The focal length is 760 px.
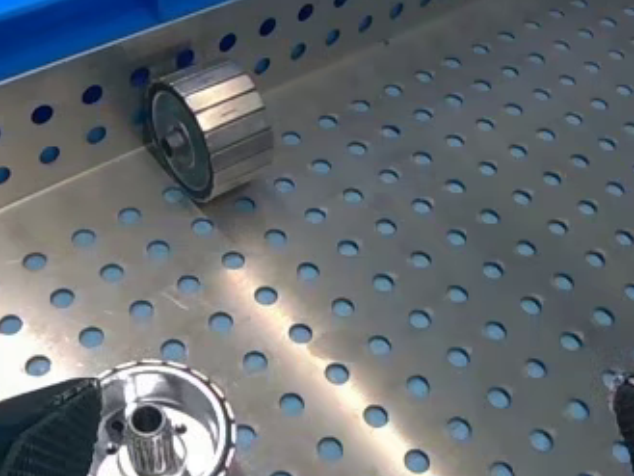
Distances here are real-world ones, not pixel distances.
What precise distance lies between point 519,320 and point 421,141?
79 mm

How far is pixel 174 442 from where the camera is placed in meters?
0.170

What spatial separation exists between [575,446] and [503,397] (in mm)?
23

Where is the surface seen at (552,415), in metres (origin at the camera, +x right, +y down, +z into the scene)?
(0.067, 0.051, 0.218)

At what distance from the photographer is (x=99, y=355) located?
0.205 m

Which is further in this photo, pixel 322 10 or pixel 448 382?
pixel 322 10

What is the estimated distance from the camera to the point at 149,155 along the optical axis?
0.845 ft

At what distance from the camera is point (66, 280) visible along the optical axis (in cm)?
22.0

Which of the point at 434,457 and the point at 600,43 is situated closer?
the point at 434,457

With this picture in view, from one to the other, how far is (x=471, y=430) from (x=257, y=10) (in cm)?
14.8

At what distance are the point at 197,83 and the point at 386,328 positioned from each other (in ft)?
0.298

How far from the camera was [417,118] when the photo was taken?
290mm

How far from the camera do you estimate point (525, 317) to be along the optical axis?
0.240 m

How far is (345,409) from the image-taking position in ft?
0.681

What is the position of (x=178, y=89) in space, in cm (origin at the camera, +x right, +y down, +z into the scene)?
(-4.0, -4.2, 22.3)

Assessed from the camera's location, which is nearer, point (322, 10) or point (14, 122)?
point (14, 122)

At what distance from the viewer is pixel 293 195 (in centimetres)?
25.7

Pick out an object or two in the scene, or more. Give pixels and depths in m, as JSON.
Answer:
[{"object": "roller", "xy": [158, 455], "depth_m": 0.165}]
